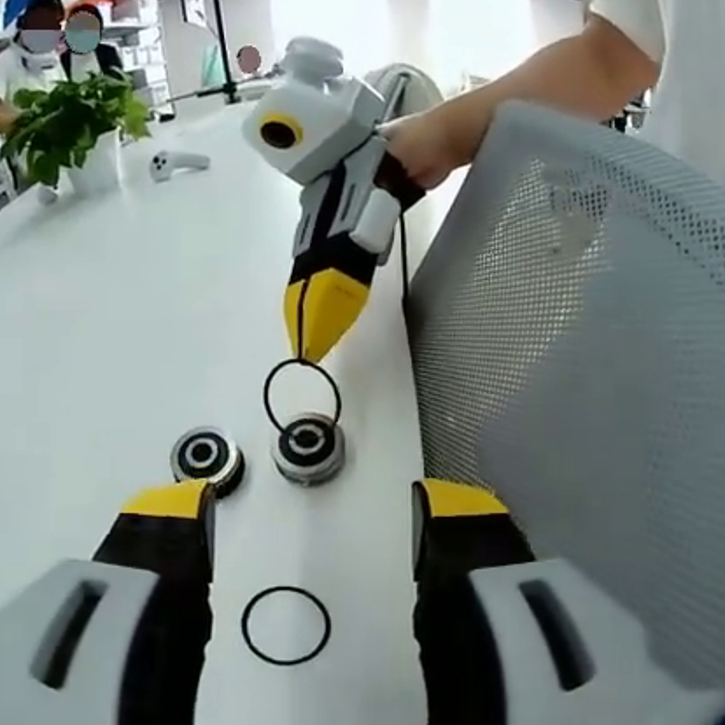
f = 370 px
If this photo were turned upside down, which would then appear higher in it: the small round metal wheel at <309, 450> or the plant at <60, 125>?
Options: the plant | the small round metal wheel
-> the small round metal wheel
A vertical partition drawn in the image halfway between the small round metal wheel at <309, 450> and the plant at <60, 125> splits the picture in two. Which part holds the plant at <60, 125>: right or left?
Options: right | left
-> left
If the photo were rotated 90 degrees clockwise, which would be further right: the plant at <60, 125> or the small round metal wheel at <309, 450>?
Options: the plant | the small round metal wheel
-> the plant
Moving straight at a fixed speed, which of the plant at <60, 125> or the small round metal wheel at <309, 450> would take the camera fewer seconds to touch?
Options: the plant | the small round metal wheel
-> the small round metal wheel
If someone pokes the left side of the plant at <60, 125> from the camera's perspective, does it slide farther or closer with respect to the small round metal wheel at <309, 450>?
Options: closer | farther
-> closer
